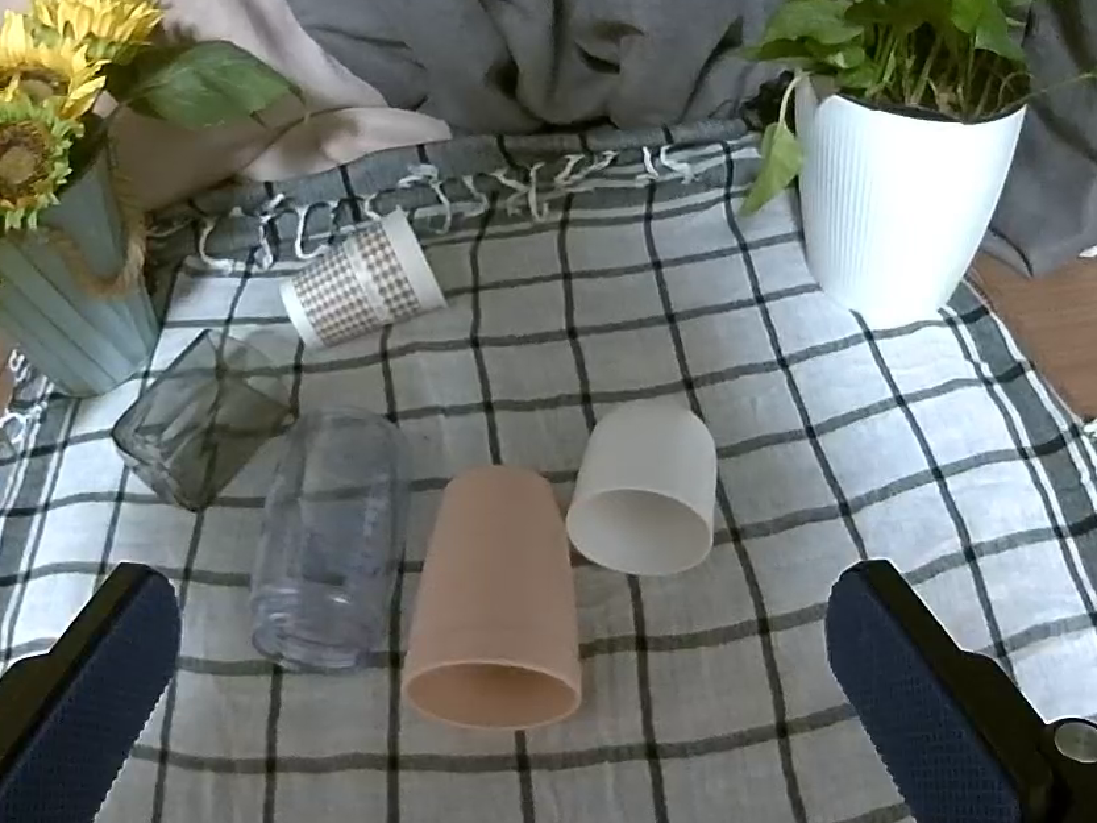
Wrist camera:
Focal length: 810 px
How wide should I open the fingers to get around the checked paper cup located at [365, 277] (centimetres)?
The breadth of the checked paper cup located at [365, 277] is about 5.8 cm.
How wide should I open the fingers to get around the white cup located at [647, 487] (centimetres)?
The breadth of the white cup located at [647, 487] is about 6.3 cm.
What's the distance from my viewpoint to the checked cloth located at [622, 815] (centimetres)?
The depth of the checked cloth located at [622, 815] is 29.5 cm.
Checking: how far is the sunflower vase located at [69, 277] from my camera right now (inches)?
From the lens, the sunflower vase located at [69, 277] is about 18.0 in away.
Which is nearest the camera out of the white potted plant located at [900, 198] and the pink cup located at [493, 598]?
Measured from the camera, the closer of the white potted plant located at [900, 198] and the pink cup located at [493, 598] is the pink cup.
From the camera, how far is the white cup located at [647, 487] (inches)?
The distance between the lens and the white cup located at [647, 487] is 13.4 in.
